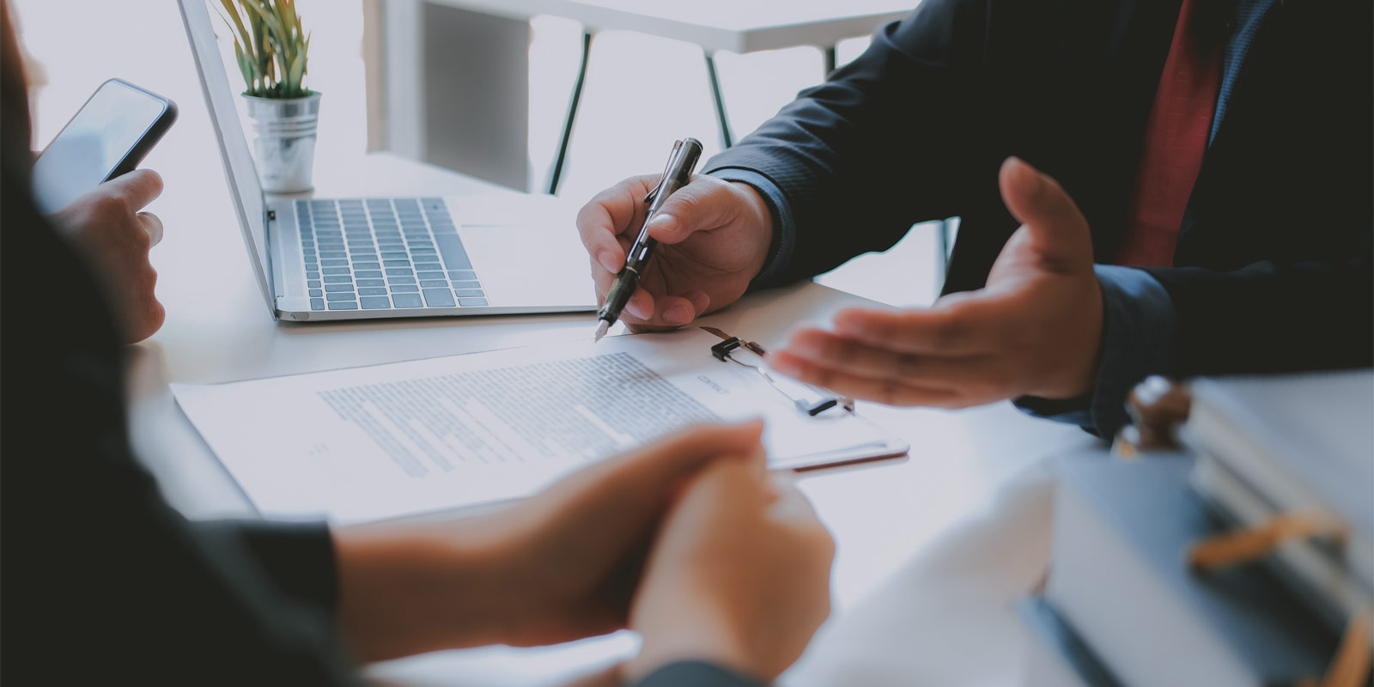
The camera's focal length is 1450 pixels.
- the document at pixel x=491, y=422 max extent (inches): 13
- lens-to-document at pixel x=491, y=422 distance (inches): 26
